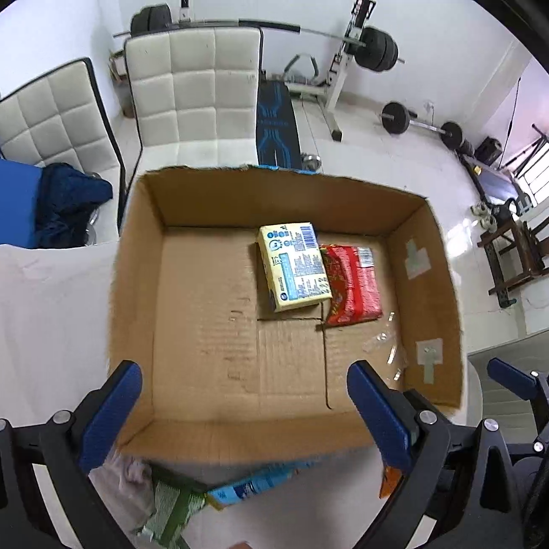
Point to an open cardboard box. (139, 270)
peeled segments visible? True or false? false
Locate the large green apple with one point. I don't see the large green apple anywhere in the frame.
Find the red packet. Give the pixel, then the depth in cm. (353, 284), 29 cm
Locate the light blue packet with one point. (253, 483)
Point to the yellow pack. (293, 266)
